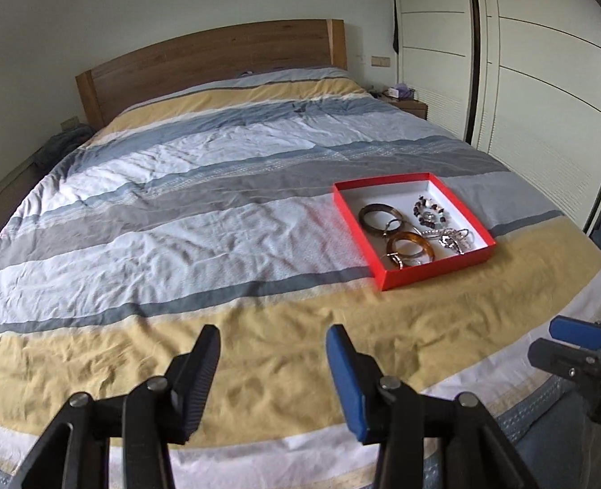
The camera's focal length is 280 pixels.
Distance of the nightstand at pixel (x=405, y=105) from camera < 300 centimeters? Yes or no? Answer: yes
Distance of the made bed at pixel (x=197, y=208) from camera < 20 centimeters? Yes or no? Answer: no
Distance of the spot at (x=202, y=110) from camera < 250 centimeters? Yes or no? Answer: yes
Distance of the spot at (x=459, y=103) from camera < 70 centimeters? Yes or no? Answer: no
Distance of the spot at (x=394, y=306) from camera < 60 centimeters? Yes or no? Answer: yes
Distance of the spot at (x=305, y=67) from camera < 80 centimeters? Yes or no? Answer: no
